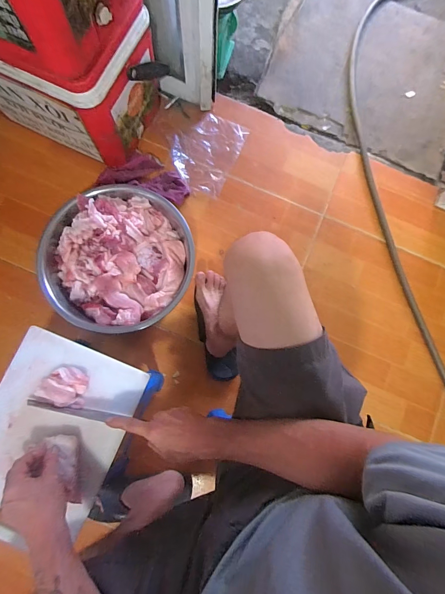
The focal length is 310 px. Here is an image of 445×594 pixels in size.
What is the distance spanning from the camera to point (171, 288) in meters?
0.790

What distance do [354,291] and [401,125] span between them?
0.566 meters

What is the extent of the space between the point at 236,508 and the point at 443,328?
80.2 cm

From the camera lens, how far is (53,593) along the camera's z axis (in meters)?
0.374

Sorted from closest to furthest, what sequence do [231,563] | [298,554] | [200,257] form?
[298,554] < [231,563] < [200,257]

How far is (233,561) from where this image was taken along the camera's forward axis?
1.170 ft

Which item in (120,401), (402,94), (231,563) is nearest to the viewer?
(231,563)

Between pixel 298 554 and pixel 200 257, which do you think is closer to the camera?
pixel 298 554

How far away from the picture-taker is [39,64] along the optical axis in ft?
1.772

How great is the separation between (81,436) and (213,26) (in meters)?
0.910

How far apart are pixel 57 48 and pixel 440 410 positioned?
3.856 feet

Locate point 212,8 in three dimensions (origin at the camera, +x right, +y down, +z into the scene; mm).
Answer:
(-22, -626, 677)

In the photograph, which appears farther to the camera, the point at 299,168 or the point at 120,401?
the point at 299,168

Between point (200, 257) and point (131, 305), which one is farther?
point (200, 257)

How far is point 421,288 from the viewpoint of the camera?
2.976 feet

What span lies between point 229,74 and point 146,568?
1280 millimetres

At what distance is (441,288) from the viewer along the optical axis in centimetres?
91.6

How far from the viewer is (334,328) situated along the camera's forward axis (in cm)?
89.6

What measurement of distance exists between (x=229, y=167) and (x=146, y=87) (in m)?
0.298

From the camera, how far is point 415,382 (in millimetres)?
865

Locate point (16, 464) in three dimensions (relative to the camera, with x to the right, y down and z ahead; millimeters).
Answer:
(-323, 262, 490)

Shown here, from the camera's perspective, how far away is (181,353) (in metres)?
0.852

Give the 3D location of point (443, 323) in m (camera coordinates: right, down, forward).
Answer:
(0.638, 0.078, 0.902)
